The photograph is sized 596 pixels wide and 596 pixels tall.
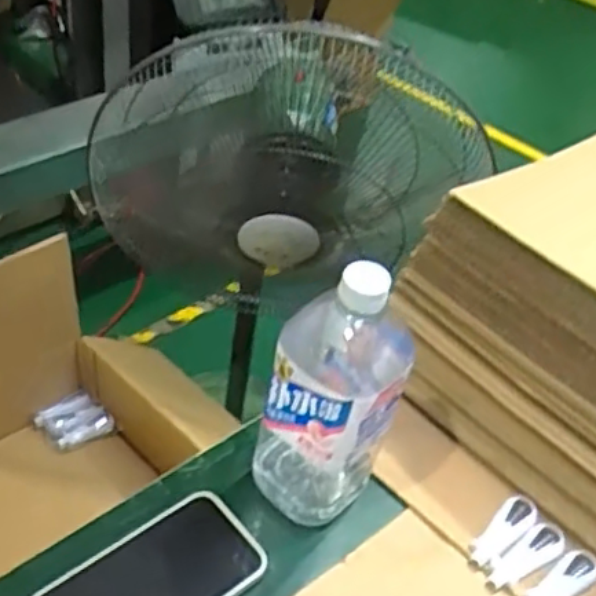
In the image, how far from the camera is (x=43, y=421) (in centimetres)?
100.1

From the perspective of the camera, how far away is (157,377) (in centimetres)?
103.5

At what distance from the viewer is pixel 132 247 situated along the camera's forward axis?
3.475 ft

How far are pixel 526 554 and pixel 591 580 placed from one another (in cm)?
4.8

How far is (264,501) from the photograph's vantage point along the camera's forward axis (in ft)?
2.11

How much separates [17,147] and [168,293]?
598mm

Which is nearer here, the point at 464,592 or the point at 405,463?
the point at 464,592

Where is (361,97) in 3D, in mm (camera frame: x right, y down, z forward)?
(73, -239, 934)

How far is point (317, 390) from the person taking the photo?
52.7 cm

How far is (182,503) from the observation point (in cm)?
60.8

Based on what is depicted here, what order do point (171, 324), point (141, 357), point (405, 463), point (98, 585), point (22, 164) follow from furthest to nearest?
point (171, 324), point (22, 164), point (141, 357), point (405, 463), point (98, 585)

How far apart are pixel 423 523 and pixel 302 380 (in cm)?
19.8

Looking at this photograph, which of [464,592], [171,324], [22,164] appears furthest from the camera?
[171,324]

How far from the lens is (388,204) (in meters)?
1.08

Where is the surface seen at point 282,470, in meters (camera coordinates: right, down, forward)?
(-0.013, 0.142, 0.641)

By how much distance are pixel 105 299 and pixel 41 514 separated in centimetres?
113.8

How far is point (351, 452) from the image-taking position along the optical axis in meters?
0.55

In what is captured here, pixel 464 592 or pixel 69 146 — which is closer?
pixel 464 592

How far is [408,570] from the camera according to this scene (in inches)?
24.14

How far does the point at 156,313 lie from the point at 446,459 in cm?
137.2

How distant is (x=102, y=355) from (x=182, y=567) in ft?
1.64

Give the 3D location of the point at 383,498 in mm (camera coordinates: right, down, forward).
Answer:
(71, 170, 666)

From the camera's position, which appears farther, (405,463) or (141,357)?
(141,357)
